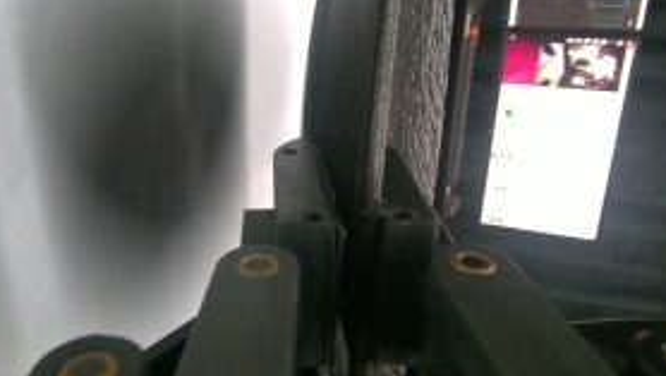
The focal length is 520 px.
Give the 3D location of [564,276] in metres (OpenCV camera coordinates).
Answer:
(0.931, 0.355, 2.238)

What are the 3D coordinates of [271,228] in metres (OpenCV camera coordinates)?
(-0.011, 0.007, 0.090)

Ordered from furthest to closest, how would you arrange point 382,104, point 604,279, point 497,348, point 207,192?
1. point 604,279
2. point 207,192
3. point 382,104
4. point 497,348

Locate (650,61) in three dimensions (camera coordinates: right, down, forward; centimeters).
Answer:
(109.7, -44.6, 187.6)

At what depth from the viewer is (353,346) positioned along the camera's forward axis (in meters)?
0.086

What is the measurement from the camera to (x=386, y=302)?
8.1cm

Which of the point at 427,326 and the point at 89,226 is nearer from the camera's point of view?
the point at 427,326

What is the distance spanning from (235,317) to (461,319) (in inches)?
1.04

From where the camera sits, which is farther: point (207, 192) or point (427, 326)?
point (207, 192)

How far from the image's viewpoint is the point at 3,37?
11.4 cm

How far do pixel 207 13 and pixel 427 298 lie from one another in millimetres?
167

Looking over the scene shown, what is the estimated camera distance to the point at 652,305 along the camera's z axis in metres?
2.227

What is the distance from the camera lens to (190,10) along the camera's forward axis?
0.630ft

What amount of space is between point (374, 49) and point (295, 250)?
3.4cm

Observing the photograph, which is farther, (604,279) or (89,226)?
(604,279)

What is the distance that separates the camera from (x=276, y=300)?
0.215 feet

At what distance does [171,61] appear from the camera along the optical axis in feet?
0.602

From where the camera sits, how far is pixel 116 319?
176 millimetres

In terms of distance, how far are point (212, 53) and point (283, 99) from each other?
0.094m

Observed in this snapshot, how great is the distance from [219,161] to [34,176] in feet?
0.350

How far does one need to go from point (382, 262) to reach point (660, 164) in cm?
225.9

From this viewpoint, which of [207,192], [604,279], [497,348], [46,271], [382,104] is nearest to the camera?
[497,348]

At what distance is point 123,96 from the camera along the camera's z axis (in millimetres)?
160
